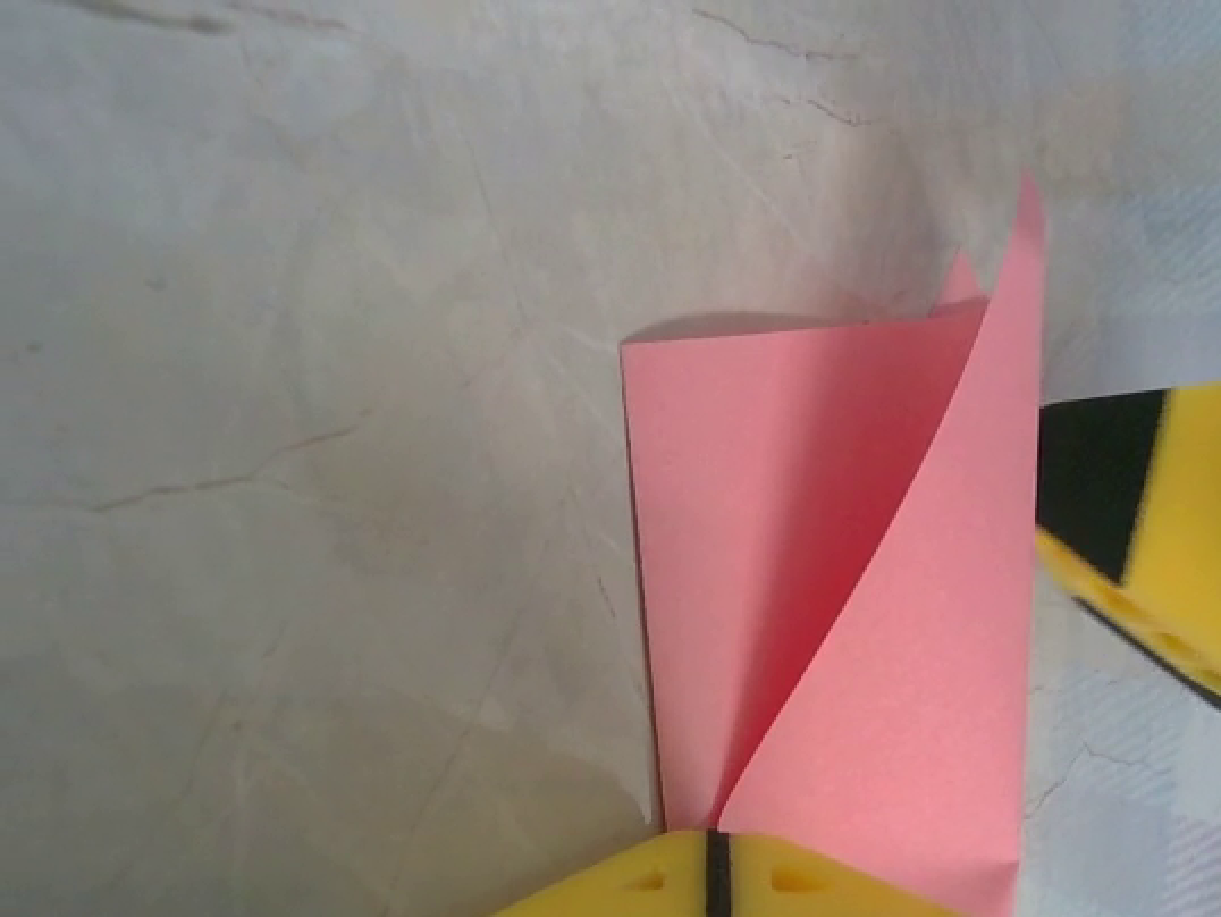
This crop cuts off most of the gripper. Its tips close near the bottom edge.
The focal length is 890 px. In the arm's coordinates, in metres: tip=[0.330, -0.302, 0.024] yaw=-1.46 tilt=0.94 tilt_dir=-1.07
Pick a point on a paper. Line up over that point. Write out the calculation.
Paper: at (834, 477)
Spot straight below the gripper: (678, 868)
Gap right in the picture ≈ 0.021 m
Gap up in the picture ≈ 0.041 m
Picture right, in the arm's axes = (cos(yaw), sin(yaw)) = (cos(-1.46), sin(-1.46)) = (0.111, -0.994)
Picture up, in the arm's axes = (-sin(yaw), cos(yaw)) = (0.994, 0.111)
Move = gap right * picture right + gap up * picture up = 0.021 * (0.111, -0.994) + 0.041 * (0.994, 0.111) = (0.043, -0.016) m
Goal = tip + move = (0.330, -0.302) + (0.043, -0.016) = (0.373, -0.318) m
Length of the move = sqrt(0.043^2 + (-0.016)^2) = 0.046 m
Lined up to begin with (within 0.02 m)? 0.046 >= 0.02, so no
